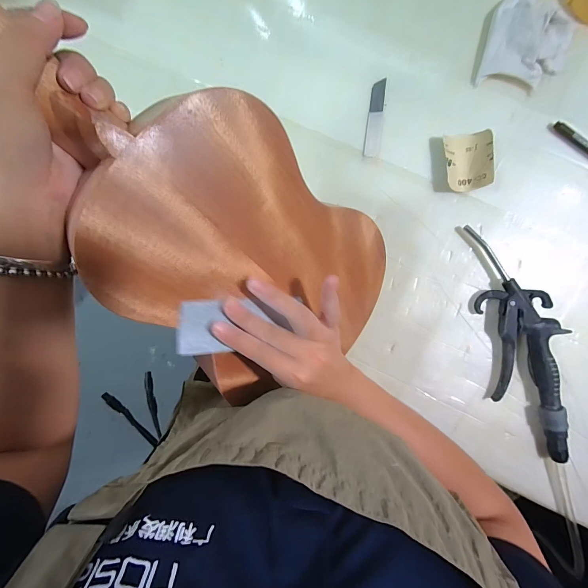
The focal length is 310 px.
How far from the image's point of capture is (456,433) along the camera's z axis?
434mm

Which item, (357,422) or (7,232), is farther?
(357,422)

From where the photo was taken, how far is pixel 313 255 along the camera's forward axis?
290 millimetres

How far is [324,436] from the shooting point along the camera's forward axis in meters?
0.211

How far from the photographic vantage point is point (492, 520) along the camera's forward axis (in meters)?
0.282

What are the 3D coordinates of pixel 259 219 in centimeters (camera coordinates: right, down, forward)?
(-2.7, -5.8, 24.4)

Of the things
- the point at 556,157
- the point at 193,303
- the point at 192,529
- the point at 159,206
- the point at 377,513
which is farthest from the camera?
the point at 556,157

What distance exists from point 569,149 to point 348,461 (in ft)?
1.541

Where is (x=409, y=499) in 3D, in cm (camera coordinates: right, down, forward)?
(6.9, 12.2, 18.6)

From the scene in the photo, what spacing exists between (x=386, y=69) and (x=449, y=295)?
31.4cm

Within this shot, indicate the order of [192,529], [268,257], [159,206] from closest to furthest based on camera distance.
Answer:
[192,529] < [159,206] < [268,257]

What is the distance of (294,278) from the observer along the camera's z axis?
0.925 ft

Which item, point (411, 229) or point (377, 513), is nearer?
point (377, 513)

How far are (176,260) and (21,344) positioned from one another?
0.118 meters

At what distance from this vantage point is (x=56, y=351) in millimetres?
241

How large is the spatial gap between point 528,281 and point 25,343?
538mm

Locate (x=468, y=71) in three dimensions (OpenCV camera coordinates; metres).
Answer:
(0.229, -0.292, 0.412)

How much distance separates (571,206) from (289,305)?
409mm

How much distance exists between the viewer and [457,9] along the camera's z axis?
410 mm

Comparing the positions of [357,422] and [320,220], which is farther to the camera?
[320,220]

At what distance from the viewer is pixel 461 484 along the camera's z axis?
0.970 ft

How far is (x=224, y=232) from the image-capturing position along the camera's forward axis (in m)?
0.232

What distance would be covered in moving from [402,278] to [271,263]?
23.6 centimetres
